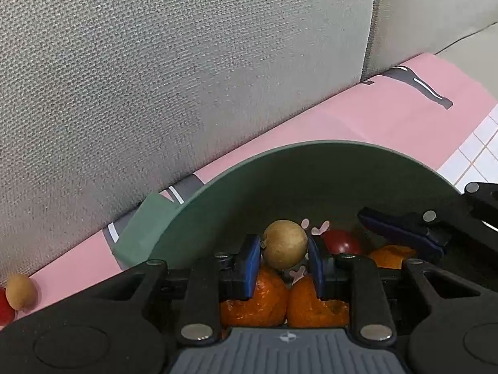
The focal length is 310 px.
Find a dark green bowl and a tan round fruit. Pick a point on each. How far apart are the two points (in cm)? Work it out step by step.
Dark green bowl: pixel (327, 159), depth ≈ 14.9 cm
Tan round fruit: pixel (284, 244), depth ≈ 13.9 cm
Difference across the image ≈ 4.5 cm
Depth difference = 14.9 - 13.9 = 1.0 cm
Total distance = sqrt(difference across the image^2 + depth difference^2) = sqrt(4.5^2 + 1.0^2) = 4.6 cm
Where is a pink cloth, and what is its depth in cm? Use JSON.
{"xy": [368, 118], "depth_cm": 27.5}
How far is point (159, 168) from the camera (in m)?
0.20
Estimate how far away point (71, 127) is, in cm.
14.0
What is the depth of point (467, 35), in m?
0.47
